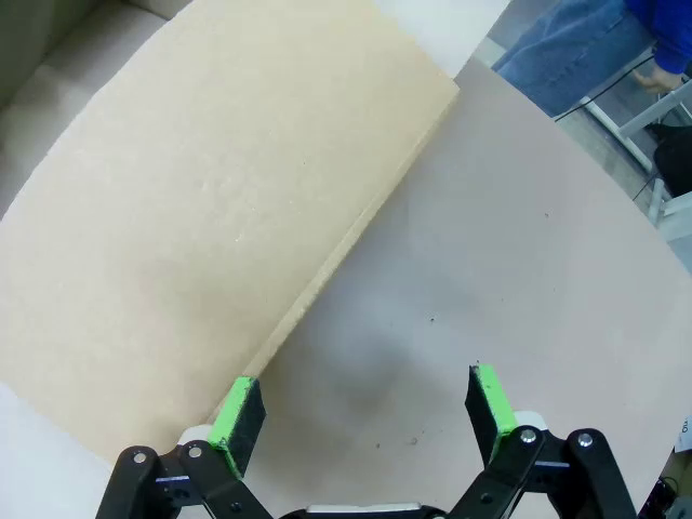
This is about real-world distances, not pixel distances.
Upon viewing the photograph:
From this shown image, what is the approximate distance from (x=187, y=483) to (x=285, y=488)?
17.9 centimetres

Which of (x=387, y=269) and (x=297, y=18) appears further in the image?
(x=387, y=269)

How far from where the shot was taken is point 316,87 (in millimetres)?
150

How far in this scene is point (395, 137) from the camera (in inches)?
6.48

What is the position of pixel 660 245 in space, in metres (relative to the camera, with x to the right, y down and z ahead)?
(0.323, -0.024, 0.312)

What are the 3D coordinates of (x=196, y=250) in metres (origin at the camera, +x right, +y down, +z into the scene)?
(-0.056, -0.007, 0.138)

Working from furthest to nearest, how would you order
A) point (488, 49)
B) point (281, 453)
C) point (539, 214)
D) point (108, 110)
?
point (488, 49), point (539, 214), point (281, 453), point (108, 110)

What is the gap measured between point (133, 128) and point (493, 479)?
16.2 centimetres

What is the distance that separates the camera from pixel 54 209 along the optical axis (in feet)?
0.384

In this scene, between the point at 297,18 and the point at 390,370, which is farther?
the point at 390,370

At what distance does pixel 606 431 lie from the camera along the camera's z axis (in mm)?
273

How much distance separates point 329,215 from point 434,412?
173 mm

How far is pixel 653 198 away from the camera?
1372 mm

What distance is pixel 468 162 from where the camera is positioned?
29.0 centimetres

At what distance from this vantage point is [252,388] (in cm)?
14.2

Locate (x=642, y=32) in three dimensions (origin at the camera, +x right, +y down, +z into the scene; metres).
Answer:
(0.566, -0.451, 0.489)

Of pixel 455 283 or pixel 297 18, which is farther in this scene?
pixel 455 283

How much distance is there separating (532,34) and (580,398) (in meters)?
0.867

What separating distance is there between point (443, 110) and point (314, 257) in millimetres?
96

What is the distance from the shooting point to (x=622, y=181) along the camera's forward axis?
1357mm

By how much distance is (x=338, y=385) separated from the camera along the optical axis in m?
0.253

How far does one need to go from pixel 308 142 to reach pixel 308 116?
0.44 inches

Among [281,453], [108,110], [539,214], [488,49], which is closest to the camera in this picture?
[108,110]
